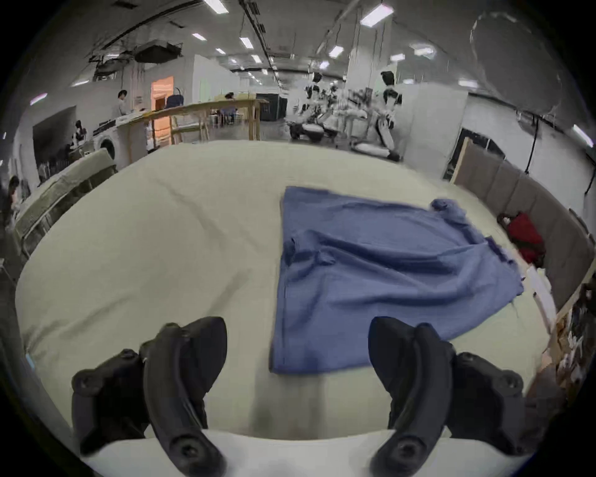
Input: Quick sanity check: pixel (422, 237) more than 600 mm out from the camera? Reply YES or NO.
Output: NO
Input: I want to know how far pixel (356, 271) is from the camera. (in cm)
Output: Looks like 20.3 cm.
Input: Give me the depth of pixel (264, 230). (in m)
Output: The depth is 0.252 m.
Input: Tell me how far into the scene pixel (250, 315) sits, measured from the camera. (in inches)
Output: Looks like 6.0 in.
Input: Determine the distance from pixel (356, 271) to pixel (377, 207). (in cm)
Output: roughly 19.4 cm
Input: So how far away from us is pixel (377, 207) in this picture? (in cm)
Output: About 33.7 cm from the camera.
